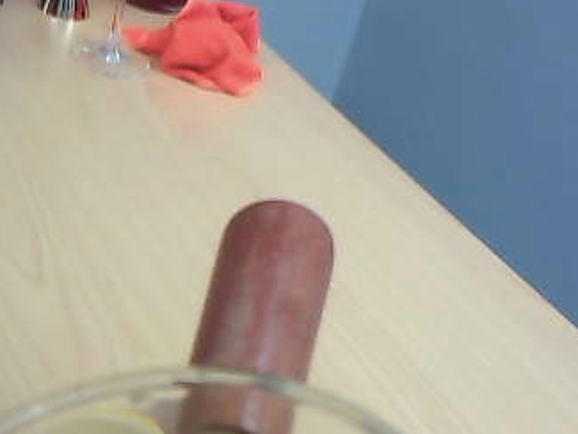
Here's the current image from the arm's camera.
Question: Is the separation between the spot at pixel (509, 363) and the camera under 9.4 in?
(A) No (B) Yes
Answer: (A)

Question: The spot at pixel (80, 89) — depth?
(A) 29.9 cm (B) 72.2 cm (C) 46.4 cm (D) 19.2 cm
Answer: (B)

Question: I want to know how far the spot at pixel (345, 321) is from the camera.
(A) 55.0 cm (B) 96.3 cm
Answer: (A)

